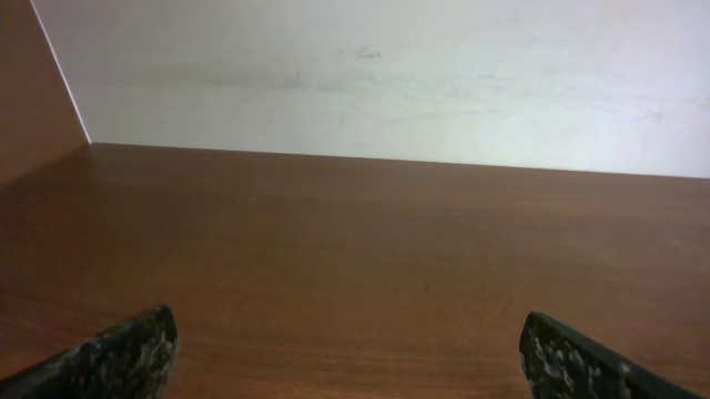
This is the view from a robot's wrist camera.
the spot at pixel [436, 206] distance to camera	0.500 metres
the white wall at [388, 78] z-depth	0.567 metres
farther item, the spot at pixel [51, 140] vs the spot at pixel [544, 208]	The spot at pixel [51, 140]
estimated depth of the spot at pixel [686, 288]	0.364 metres
